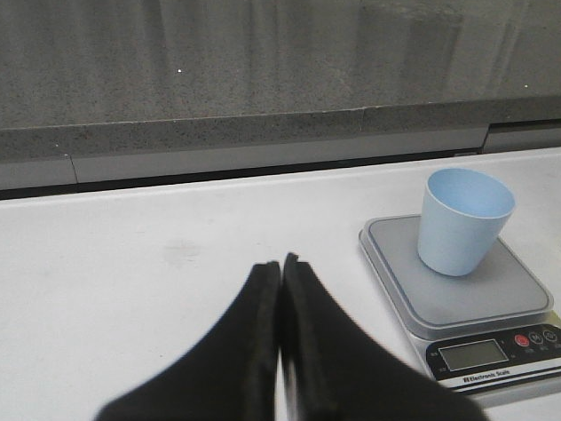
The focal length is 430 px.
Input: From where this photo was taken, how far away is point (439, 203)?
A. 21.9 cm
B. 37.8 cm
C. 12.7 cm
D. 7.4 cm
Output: B
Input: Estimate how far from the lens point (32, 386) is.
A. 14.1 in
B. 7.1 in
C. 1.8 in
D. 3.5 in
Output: A
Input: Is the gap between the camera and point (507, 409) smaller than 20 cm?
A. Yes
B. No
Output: B
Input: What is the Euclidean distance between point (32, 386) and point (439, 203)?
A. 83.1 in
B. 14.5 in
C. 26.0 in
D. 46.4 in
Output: B
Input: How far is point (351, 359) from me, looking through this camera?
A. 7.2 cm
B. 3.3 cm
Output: A
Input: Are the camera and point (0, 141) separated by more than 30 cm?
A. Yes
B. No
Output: A
